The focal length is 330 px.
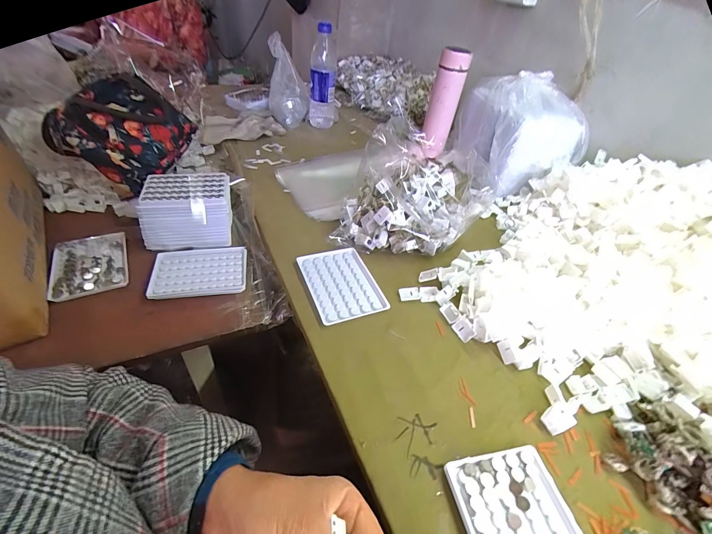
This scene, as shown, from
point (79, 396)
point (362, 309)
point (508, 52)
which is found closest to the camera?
point (79, 396)

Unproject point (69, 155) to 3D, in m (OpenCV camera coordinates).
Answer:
(-0.527, -0.205, 0.606)

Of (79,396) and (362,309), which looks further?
(362,309)

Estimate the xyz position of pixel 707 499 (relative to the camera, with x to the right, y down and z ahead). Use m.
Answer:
(0.314, 0.208, 0.294)

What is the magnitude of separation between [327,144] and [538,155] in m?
0.494

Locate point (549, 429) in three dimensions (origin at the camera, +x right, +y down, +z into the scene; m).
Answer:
(0.201, 0.170, 0.343)

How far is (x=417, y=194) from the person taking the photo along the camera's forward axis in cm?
53.1

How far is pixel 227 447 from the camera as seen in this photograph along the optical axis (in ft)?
0.872

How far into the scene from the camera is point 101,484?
0.689 ft

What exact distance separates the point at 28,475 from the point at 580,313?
55.8cm

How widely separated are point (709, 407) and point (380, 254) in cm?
41.5

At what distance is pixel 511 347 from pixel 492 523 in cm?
18.6

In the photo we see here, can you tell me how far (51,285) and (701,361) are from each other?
833mm

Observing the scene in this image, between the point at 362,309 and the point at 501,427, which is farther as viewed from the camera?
the point at 362,309

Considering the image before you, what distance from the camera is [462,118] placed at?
2.481 feet

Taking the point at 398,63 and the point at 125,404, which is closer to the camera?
the point at 125,404

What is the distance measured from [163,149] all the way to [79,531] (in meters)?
0.616

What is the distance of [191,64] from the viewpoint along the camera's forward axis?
897mm

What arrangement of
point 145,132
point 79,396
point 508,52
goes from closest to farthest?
1. point 79,396
2. point 145,132
3. point 508,52

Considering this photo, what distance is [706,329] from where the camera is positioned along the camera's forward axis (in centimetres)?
39.5

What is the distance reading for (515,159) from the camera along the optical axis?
0.640 metres

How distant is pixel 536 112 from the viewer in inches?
23.62

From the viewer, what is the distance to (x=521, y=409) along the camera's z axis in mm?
363
